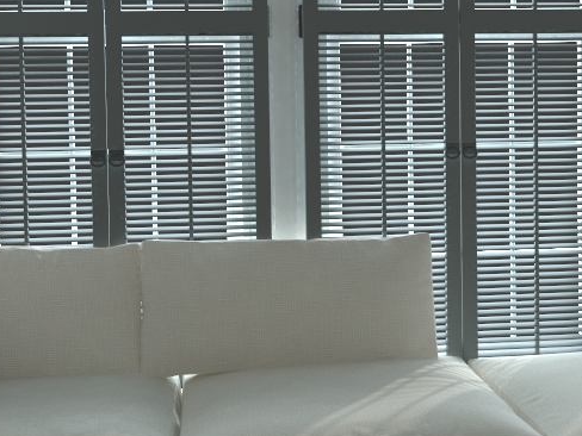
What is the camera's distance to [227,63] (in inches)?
111

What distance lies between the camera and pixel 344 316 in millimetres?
2760

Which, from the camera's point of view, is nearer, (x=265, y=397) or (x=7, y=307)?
(x=265, y=397)

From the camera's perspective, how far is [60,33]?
277cm

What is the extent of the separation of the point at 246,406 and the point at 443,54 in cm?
110

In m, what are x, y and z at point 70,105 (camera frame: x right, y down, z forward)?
(-0.58, -0.30, 2.79)

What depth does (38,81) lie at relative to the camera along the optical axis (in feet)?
9.13

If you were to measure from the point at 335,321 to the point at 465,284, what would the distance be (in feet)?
1.37

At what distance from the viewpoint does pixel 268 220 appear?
2.87 m

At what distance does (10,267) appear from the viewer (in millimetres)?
2747

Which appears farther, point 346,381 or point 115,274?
point 115,274

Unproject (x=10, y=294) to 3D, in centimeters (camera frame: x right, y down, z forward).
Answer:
(-71, 19, 272)

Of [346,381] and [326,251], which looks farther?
[326,251]

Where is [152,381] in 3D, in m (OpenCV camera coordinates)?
(-0.35, 0.41, 2.70)

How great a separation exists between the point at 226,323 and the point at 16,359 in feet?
1.73

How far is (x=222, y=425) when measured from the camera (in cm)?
233

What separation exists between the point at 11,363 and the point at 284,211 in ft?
2.66

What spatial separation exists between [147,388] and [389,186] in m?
0.84

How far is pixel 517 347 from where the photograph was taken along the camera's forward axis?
9.75ft

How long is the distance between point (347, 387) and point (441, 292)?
0.53 m

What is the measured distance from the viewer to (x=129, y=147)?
111 inches
